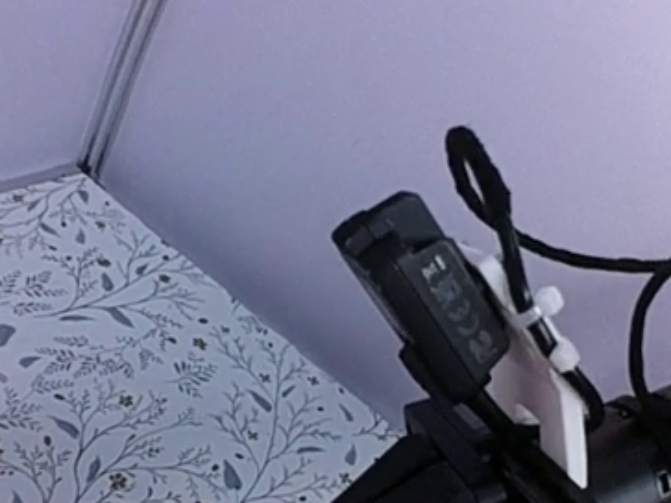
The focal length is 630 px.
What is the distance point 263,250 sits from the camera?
0.791 m

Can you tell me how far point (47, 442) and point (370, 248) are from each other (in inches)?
16.86

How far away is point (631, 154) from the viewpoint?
57.3cm

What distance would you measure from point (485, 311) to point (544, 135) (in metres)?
0.502

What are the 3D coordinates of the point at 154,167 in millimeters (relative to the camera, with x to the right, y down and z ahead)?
(-248, -118, 840)

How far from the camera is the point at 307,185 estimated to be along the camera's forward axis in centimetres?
74.3

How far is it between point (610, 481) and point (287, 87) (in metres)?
0.628

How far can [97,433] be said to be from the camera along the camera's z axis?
0.500 meters

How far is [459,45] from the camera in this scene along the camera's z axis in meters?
0.625

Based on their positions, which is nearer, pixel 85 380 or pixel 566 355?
pixel 566 355

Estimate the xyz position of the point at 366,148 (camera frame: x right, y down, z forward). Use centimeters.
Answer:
(3.5, -11.5, 69.8)

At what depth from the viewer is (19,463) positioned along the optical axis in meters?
0.436

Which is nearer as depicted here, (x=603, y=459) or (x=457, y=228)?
(x=603, y=459)

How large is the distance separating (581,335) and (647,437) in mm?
485

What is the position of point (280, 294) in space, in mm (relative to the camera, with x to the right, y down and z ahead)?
(-70, 55, 795)

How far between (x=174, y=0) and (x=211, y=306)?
0.399m

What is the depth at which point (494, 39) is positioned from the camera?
1.993 feet

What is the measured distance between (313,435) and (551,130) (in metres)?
0.395

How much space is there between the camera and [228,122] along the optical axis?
2.528 ft

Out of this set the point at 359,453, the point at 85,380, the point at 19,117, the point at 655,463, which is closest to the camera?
the point at 655,463

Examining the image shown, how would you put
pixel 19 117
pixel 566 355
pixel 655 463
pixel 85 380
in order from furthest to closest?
pixel 19 117, pixel 85 380, pixel 655 463, pixel 566 355

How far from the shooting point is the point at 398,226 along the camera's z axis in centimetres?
15.5

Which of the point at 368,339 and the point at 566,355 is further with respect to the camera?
the point at 368,339
